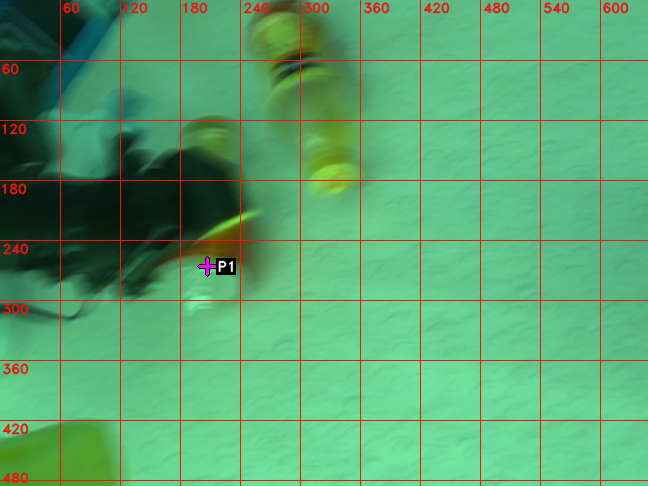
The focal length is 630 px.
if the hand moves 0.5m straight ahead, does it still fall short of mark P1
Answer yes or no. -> No
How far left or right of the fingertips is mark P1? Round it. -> 0.14m left
